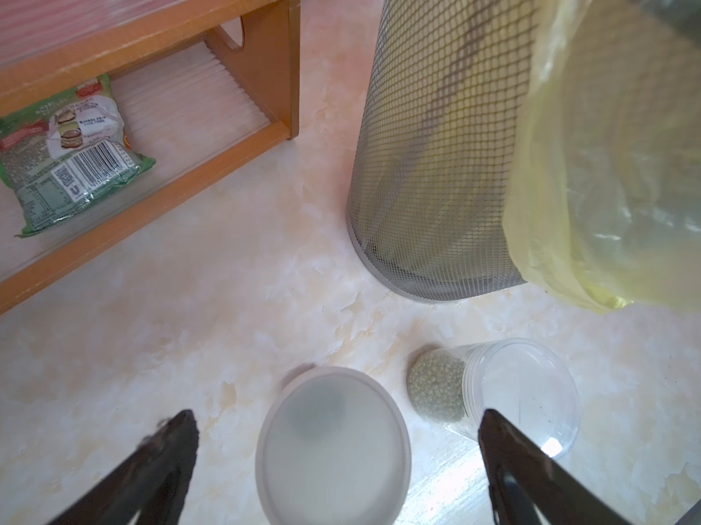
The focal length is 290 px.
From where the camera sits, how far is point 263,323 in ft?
0.921

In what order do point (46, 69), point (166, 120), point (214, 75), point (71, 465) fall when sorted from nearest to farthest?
point (46, 69), point (71, 465), point (166, 120), point (214, 75)

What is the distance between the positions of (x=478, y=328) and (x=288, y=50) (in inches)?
12.07

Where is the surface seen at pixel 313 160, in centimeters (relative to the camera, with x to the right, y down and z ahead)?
(-4.5, -11.3, 34.3)

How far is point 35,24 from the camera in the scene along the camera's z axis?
0.515 feet

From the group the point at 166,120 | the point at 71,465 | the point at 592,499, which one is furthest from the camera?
the point at 166,120

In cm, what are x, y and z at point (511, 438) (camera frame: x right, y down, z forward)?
(4.4, 4.5, 8.2)

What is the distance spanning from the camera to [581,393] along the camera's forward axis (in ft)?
1.041

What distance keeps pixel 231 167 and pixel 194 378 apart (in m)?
0.194

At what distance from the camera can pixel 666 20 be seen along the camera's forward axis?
6.0cm

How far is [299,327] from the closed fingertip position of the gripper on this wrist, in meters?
0.196

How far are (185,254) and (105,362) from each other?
10.8cm

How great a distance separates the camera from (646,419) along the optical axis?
0.321 m

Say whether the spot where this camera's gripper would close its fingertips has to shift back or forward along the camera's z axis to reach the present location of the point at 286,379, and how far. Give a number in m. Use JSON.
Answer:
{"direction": "forward", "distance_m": 0.174}

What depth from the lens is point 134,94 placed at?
0.321 m

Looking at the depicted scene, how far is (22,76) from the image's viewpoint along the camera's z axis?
142 mm

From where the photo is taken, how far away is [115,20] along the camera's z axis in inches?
6.42

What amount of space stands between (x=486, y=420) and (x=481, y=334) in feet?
0.801

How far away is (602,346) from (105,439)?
1.613 feet

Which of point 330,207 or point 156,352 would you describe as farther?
point 330,207

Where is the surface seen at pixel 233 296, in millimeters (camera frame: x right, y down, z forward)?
(-114, 31, 283)

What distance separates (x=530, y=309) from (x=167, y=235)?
0.395 meters

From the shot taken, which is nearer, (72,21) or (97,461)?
(72,21)

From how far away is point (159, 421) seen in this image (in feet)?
0.797

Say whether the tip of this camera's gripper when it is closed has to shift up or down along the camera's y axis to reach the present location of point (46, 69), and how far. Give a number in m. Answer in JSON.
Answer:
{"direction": "up", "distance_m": 0.144}

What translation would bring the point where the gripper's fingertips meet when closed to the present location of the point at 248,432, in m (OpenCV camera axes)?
(-0.085, 0.088, 0.157)

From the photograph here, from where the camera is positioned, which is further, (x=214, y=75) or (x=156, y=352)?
(x=214, y=75)
